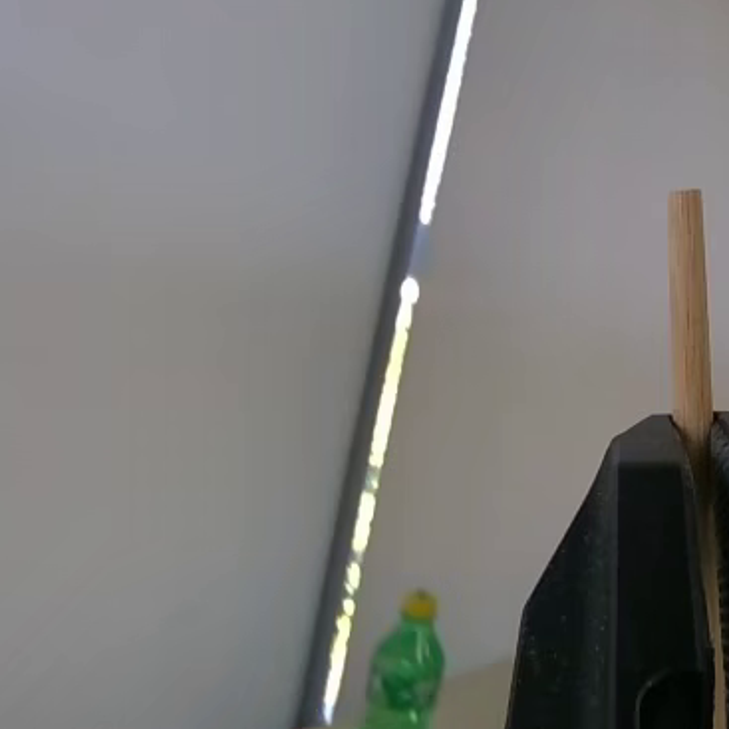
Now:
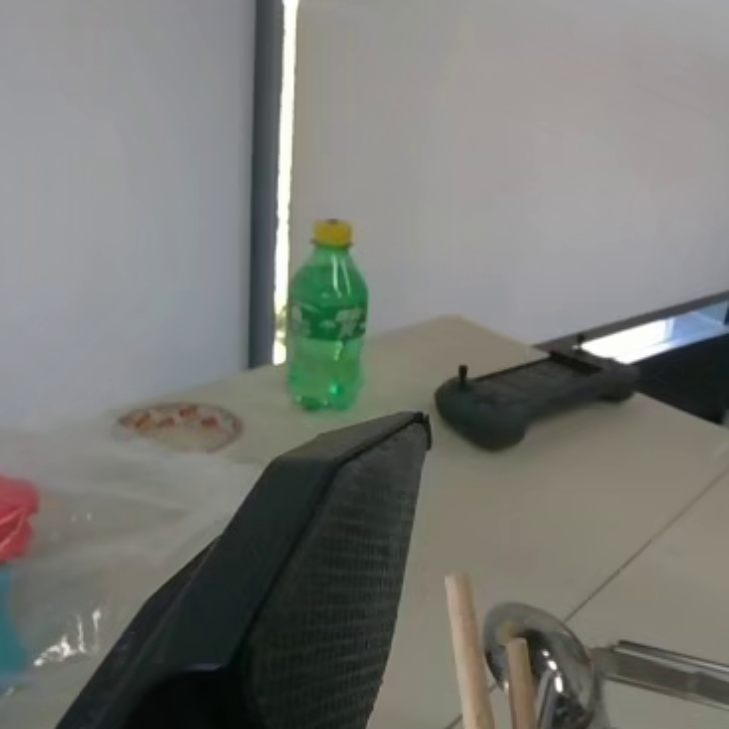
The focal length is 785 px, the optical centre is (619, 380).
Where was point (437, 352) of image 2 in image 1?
[496, 705]
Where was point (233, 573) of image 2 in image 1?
on the gripper
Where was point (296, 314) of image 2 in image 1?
[377, 684]
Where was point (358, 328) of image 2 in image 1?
[432, 697]
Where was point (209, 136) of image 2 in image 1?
[306, 482]
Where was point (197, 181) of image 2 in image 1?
[289, 522]
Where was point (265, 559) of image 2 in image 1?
on the gripper
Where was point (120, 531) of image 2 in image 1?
out of view
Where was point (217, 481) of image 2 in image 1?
out of view
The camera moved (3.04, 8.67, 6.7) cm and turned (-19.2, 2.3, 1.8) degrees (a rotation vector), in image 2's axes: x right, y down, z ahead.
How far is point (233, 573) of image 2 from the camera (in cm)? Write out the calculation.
Match in image 1: it moves with the camera, so can't triangulate
Depth ≈ 6.3 cm
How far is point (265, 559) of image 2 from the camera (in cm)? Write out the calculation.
Match in image 1: it moves with the camera, so can't triangulate
Depth ≈ 6.4 cm
